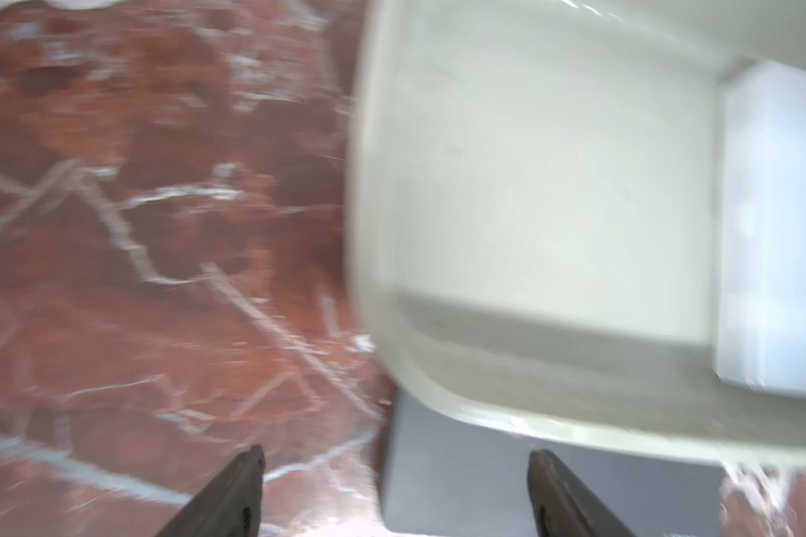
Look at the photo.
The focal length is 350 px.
In the gripper's camera frame, the direction toward the dark pencil case at column 517, row 495 is down.
Pointing the fingers straight at the translucent white pencil case at column 781, row 230 calls for a shift of 24 cm to the right and 1 cm up.
Centering the tool tip on the dark pencil case at column 517, row 495 calls for a sideways translation of 6 cm to the right.
Ignoring sideways offset, the dark pencil case at column 517, row 495 is ahead of the fingertips along the gripper's axis by 5 cm.
